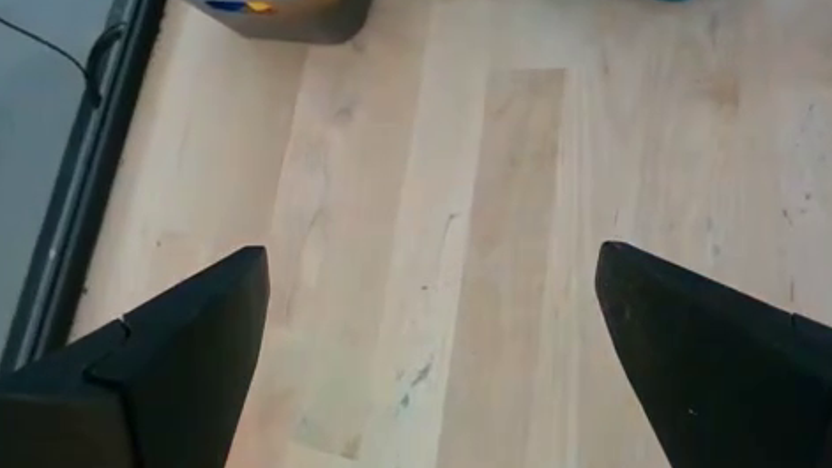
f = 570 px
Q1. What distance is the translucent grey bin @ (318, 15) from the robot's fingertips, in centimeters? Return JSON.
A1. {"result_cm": 30.5}

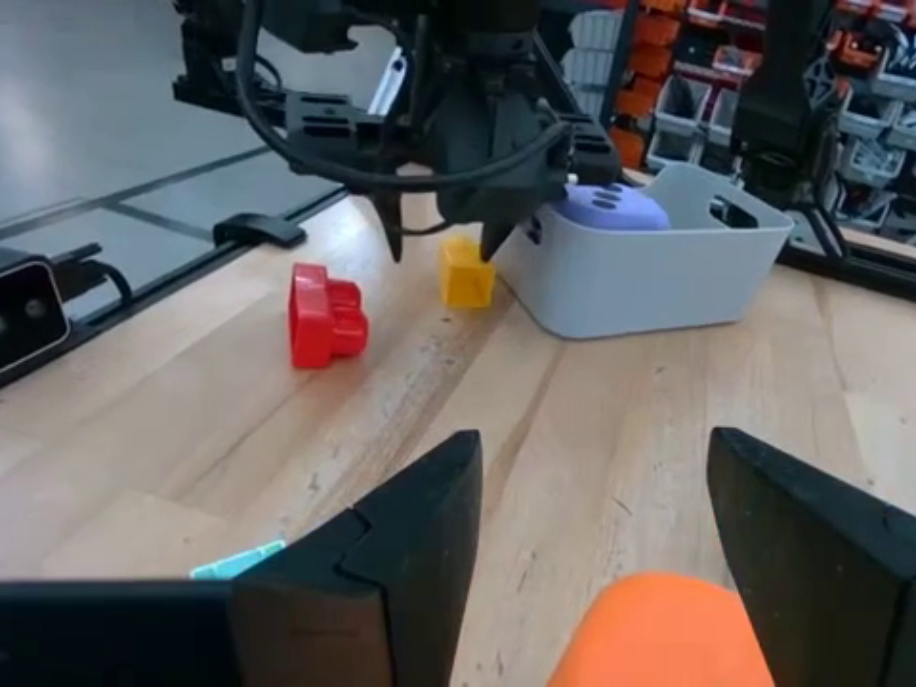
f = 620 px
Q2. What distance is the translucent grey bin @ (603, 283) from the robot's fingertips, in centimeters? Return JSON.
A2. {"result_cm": 28.4}

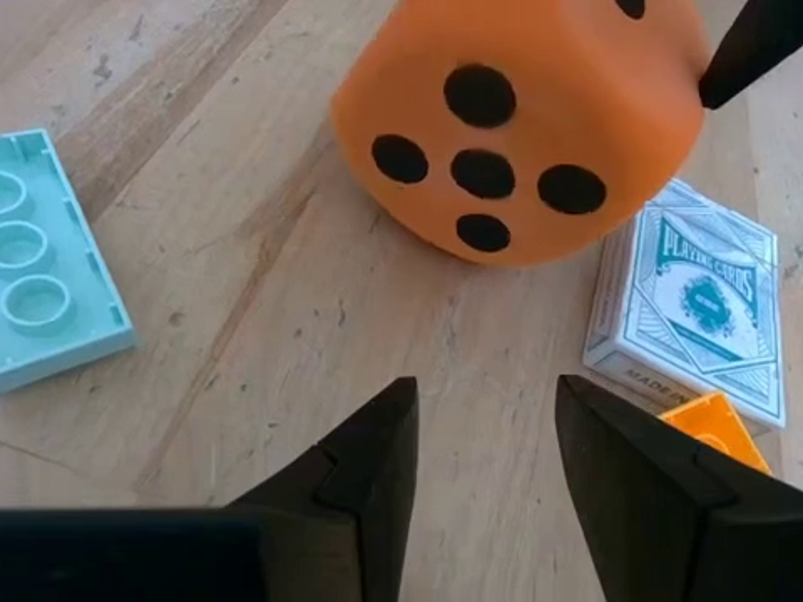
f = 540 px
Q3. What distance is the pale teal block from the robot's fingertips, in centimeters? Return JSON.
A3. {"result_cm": 10.6}

